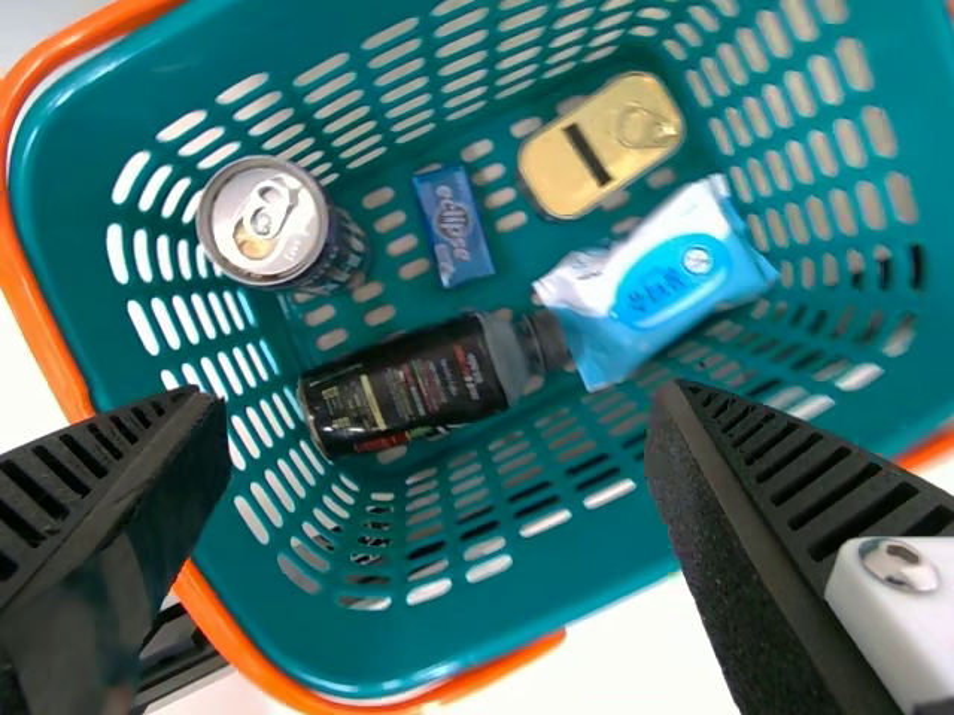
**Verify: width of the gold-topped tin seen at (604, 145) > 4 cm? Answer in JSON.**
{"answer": true}

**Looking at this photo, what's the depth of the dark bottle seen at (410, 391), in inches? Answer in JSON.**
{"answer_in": 13.2}

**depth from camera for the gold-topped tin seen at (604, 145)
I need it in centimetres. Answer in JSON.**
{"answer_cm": 34.8}

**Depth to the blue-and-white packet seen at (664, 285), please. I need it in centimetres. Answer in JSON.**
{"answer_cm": 35.3}

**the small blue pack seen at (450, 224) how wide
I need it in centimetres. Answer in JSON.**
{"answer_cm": 3.5}

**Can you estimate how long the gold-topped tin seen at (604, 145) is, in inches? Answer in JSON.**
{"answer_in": 4.0}

